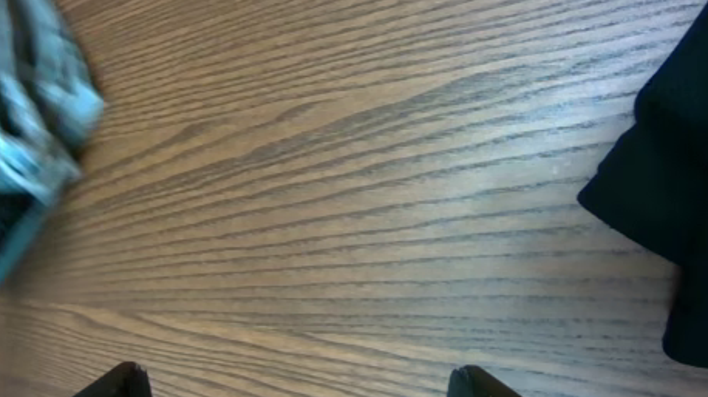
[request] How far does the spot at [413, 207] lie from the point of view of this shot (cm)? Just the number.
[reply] 23
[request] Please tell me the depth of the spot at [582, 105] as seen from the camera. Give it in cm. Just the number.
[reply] 20
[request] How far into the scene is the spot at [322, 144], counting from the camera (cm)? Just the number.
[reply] 25
